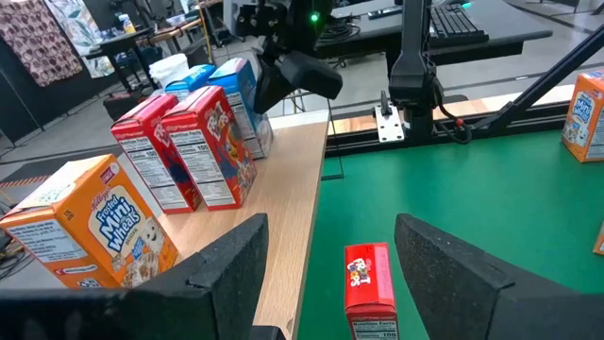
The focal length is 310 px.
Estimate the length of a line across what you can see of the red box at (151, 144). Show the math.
Actual span ≈ 12.9 cm
Endpoints: (141, 103), (168, 212)
Span in pixels = √((168 - 141)² + (212 - 103)²) = 112 px
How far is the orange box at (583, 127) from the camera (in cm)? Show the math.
Actual span ≈ 13.5 cm
Endpoints: (583, 74), (583, 161)
Span in pixels = 161 - 74 = 87 px
Depth = focal length · actual span / span in pixels = 310 · 13.5 / 87 = 48.1 cm
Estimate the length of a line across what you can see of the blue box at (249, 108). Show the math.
Actual span ≈ 12.5 cm
Endpoints: (224, 64), (270, 144)
Span in pixels = √((270 - 224)² + (144 - 64)²) = 92 px
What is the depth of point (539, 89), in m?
0.528
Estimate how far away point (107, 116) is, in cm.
421.4
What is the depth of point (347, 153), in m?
0.658
